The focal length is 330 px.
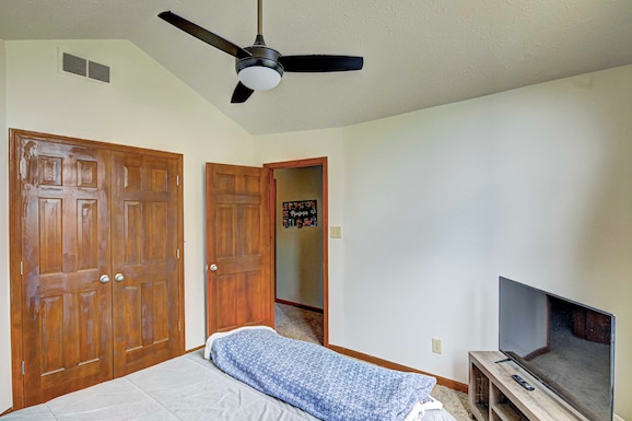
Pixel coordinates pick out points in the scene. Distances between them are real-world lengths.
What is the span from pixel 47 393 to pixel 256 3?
309 centimetres

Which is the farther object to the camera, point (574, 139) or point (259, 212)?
point (259, 212)

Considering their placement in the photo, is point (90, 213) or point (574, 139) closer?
point (574, 139)

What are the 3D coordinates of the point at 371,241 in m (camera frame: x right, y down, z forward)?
(0.52, 0.29, 3.12)

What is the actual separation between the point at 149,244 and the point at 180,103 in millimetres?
1399

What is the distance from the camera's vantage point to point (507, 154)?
2.41 m

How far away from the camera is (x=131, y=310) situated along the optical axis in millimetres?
2833

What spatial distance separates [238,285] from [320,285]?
156cm

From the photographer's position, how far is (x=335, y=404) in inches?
51.1

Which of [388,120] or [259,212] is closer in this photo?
[388,120]

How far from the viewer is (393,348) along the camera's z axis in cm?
299

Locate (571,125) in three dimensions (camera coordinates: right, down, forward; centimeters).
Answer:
(165, -55, 216)

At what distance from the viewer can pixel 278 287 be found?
5392 millimetres

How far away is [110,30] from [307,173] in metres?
2.90

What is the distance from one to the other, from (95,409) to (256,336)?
0.80 meters

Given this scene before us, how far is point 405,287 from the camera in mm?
2906

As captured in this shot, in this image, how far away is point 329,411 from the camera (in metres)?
1.29

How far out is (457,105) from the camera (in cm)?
265

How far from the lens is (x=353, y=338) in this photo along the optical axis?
327 centimetres

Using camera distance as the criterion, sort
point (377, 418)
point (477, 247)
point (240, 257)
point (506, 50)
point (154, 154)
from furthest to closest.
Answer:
point (240, 257) > point (154, 154) > point (477, 247) > point (506, 50) > point (377, 418)

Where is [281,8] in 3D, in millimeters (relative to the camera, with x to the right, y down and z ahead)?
(-220, -1292, 2138)

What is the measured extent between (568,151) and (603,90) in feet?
1.29

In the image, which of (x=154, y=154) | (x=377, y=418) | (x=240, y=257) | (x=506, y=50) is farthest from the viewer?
(x=240, y=257)
